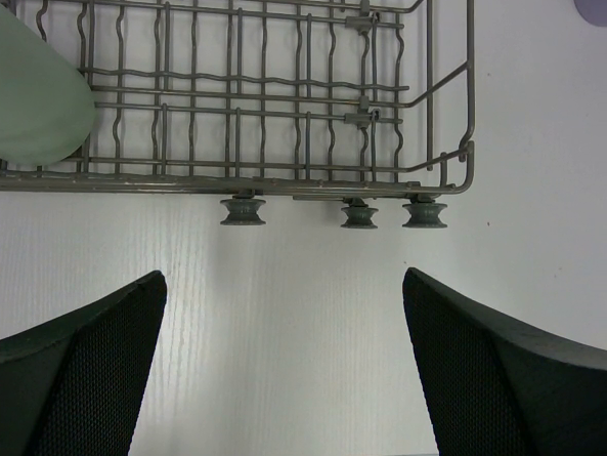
the dish rack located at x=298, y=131 left/right of gripper: Right.
side offset from the gripper to the green opaque plastic tumbler: Left by 0.146 m.
